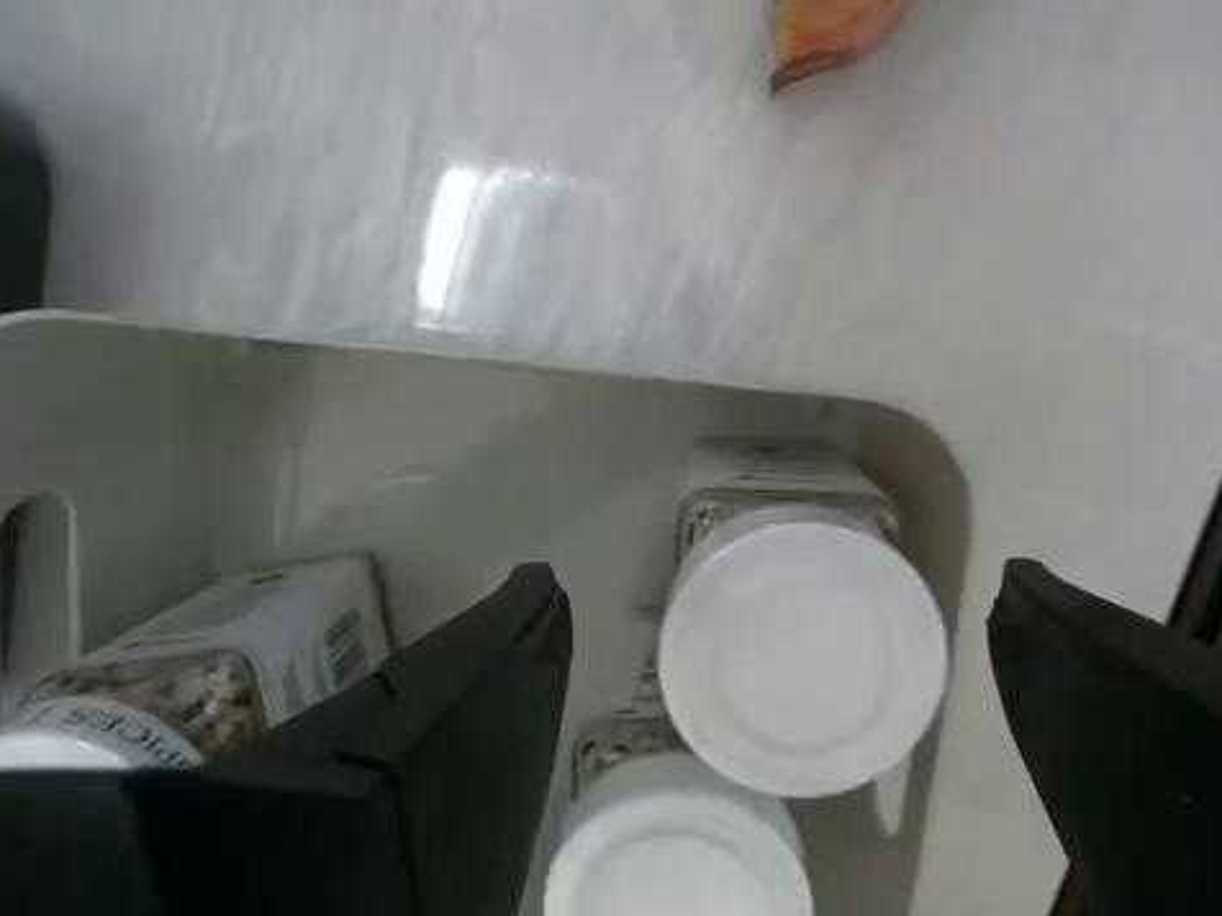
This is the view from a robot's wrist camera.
Operator: In image pixel coordinates, with x growing rightward, does the white-lidded spice jar at (x=273, y=637) have a larger x value than the round white-lidded jar at (x=804, y=655)?
Robot: No.
Operator: After spinning the image a half circle, would the round white-lidded jar at (x=804, y=655) lie right or left of centre?
Robot: Left.
Operator: Which way should a virtual pan shift the view, right or left, so that the white-lidded spice jar at (x=273, y=637) drifts toward the edge?
Robot: Right.
